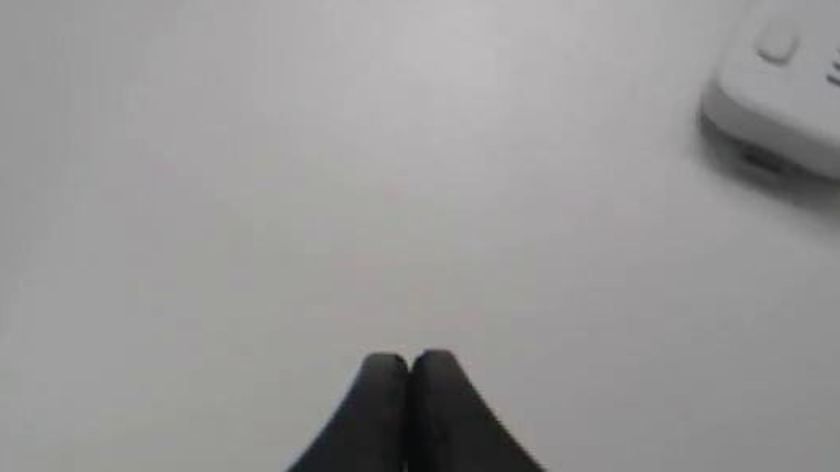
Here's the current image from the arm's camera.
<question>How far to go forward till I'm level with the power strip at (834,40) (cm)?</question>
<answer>20.8</answer>
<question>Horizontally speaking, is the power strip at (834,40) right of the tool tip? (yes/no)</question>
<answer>yes</answer>
